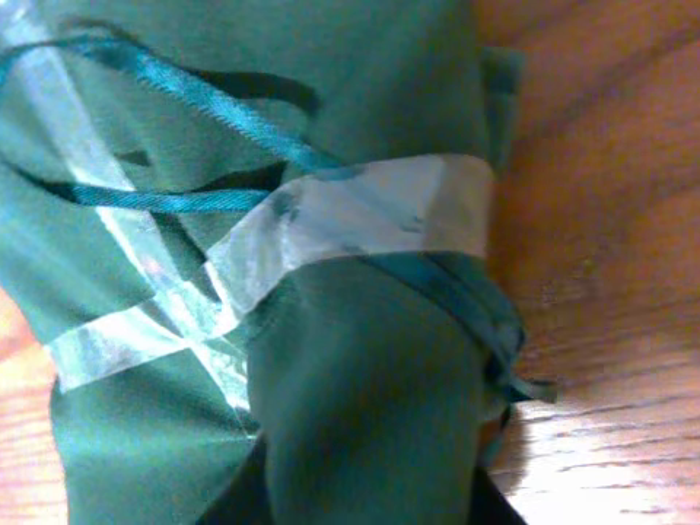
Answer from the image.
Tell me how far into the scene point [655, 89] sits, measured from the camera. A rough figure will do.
8 cm

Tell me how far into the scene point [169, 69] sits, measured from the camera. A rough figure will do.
11 cm

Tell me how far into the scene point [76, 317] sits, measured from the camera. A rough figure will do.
14 cm

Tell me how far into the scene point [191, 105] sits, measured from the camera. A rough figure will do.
11 cm

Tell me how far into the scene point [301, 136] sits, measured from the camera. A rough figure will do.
10 cm

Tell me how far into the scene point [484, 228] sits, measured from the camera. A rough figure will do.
9 cm

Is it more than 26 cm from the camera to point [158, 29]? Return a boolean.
false

